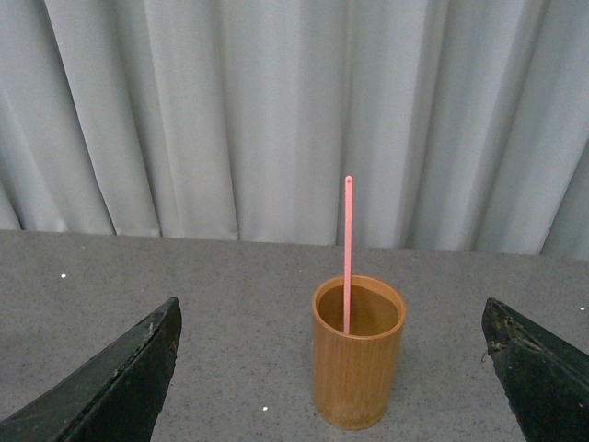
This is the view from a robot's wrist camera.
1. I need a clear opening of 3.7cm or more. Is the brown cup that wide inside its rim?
Yes.
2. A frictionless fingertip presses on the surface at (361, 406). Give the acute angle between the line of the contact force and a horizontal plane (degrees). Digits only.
0
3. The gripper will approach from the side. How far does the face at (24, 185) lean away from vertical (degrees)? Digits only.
2
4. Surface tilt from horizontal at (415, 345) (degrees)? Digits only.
0
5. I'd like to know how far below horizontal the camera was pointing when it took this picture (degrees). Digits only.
30
